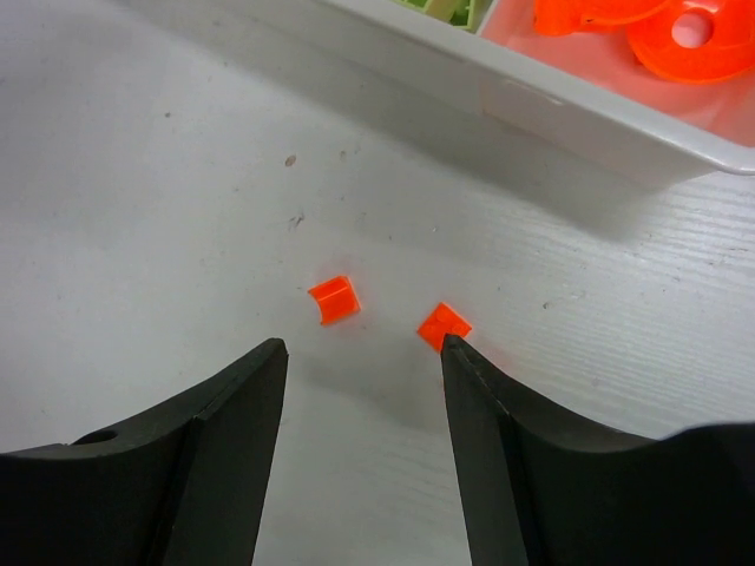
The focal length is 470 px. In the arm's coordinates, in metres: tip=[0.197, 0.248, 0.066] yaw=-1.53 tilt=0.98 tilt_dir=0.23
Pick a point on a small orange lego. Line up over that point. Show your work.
Small orange lego: pixel (444, 321)
Going straight down, the gripper lands at: (396, 341)
Error right in the picture ≈ 0.020 m
Error up in the picture ≈ 0.008 m
Picture right, in the arm's axes = (cos(yaw), sin(yaw)) = (cos(-1.53), sin(-1.53)) = (0.041, -0.999)
Picture up, in the arm's axes = (-sin(yaw), cos(yaw)) = (0.999, 0.041)
Move = error right × picture right + error up × picture up = 0.020 × (0.041, -0.999) + 0.008 × (0.999, 0.041) = (0.009, -0.020) m
Target = tip + move = (0.197, 0.248) + (0.009, -0.020) = (0.206, 0.228) m
Length of the move = √(0.009² + (-0.020)²) = 0.022 m
Lined up before the move (within 0.02 m)? 0.022 ≥ 0.02, so no
